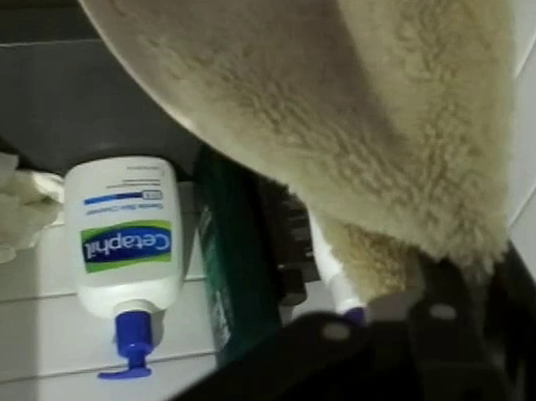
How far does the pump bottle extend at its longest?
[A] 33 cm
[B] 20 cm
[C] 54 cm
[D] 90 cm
B
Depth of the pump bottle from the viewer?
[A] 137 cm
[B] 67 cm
B
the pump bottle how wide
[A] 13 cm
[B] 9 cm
B
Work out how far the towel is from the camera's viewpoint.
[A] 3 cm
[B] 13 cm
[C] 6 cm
B
